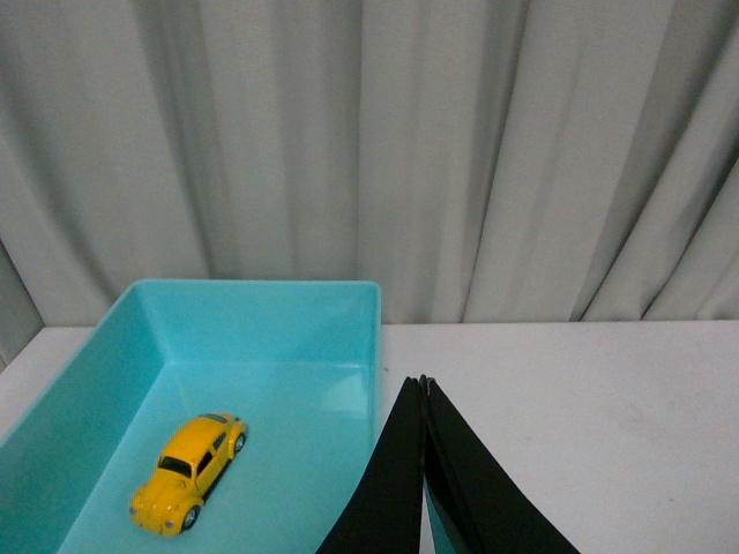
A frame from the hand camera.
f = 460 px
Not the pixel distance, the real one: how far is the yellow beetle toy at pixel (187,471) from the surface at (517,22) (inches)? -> 17.1 inches
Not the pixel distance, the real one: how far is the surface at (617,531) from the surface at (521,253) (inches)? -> 10.4 inches
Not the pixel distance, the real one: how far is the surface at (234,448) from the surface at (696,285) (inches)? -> 20.6 inches
